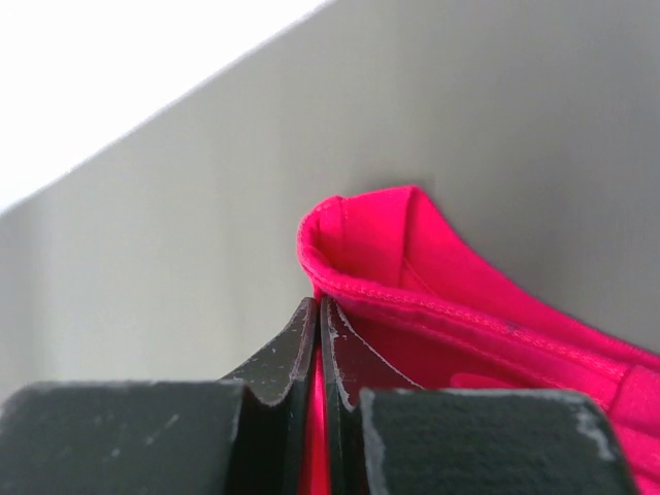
Input: I'd like to know the distance between the point at x=657, y=332 and the point at x=118, y=290. Give it in centimetres. Return JSON.
Output: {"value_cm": 27.0}
Input: Estimate how far from the lens the point at x=657, y=332 is. Give it in centimetres. Return JSON.
Output: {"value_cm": 9.1}
Input: Camera-to-point at x=10, y=140 range? Give it in centimetres. Return JSON.
Output: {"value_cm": 25.5}
Input: What's the camera depth reading for the point at x=448, y=345? Give it in centimetres. Return JSON.
Output: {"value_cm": 12.0}
